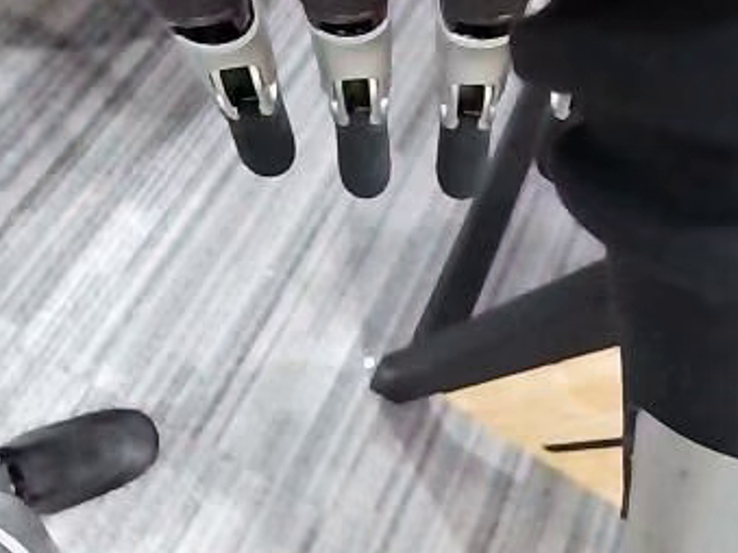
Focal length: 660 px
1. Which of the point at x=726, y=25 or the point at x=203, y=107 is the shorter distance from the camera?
point at x=726, y=25
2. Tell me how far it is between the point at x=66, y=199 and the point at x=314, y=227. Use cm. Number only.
22.6
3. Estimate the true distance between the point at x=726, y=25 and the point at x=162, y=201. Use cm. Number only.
64.9
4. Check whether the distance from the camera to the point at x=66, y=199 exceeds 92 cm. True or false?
false
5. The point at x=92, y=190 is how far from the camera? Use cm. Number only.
64.0
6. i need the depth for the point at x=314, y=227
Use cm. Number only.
70.6
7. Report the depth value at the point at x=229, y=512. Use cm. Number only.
58.7
